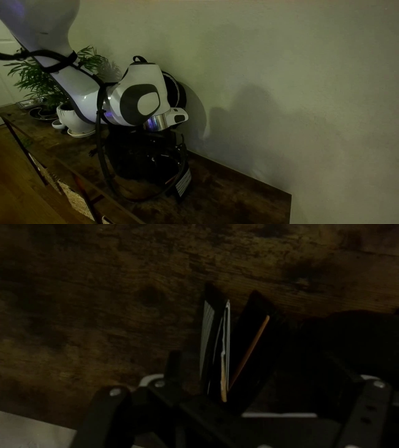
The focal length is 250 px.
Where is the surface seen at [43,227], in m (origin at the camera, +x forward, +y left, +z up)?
(0.282, 0.173, 0.121)

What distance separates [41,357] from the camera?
0.341 meters

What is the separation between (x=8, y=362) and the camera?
35.5 centimetres

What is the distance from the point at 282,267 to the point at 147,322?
0.524 feet

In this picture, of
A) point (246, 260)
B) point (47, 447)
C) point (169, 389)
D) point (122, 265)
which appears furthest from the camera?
point (47, 447)

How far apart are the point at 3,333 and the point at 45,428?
0.506ft

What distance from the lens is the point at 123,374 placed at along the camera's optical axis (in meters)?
0.325

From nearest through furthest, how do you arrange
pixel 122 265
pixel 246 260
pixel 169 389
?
1. pixel 169 389
2. pixel 246 260
3. pixel 122 265

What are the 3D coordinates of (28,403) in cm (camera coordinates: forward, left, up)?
(37.3, 25.3, -10.0)

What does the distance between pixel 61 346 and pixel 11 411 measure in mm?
160

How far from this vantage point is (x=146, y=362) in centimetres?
31.3

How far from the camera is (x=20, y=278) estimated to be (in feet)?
1.010

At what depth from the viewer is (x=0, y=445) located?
0.364 metres

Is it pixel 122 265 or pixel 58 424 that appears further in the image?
pixel 58 424

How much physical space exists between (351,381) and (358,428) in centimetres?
4.5

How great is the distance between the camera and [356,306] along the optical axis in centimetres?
24.7

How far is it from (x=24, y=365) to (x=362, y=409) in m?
0.400

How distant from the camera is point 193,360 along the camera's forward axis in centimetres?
30.0

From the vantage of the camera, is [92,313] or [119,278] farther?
[92,313]

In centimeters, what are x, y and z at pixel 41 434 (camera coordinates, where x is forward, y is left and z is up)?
(38.4, 24.1, -15.1)

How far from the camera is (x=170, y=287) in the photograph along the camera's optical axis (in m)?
0.276

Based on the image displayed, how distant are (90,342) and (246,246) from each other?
0.719ft
